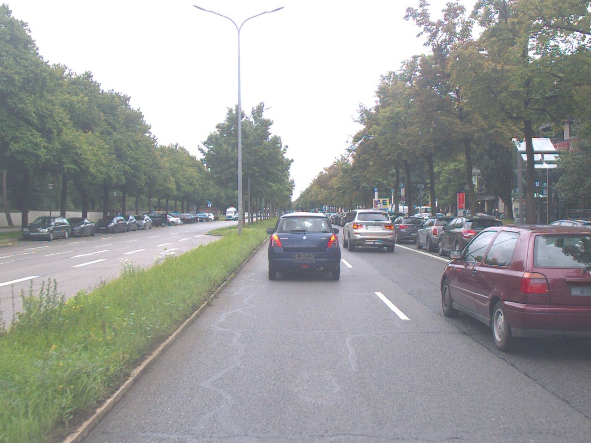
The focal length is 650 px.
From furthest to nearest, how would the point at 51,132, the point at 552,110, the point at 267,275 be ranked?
the point at 51,132 → the point at 552,110 → the point at 267,275

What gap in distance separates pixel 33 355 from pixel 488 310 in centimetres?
530

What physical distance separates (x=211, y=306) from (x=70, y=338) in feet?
14.6

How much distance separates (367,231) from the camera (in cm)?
2510

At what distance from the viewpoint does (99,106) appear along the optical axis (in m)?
61.0

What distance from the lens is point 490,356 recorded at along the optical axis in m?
6.99

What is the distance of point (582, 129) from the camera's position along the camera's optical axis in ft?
57.5

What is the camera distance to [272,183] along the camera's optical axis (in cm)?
6565

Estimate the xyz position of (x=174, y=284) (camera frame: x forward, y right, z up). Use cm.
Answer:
(962, -177, -89)

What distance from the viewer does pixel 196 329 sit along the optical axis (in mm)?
8469

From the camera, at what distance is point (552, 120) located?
24416 mm

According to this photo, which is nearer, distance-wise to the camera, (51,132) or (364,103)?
(51,132)

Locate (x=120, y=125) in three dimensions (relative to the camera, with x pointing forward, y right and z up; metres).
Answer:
(62.71, -16.79, 8.74)

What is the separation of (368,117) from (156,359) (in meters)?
42.0

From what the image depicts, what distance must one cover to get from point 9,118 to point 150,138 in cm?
4084

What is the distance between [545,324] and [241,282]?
868cm

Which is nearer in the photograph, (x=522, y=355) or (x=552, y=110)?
(x=522, y=355)

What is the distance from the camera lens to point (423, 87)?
31242 millimetres

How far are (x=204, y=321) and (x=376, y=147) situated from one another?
38.3 metres

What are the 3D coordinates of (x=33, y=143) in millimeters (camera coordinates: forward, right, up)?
(38471, -15363, 4371)

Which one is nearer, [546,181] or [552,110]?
[552,110]

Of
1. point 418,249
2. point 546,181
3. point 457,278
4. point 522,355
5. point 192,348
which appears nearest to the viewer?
point 522,355

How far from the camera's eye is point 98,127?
56778 millimetres
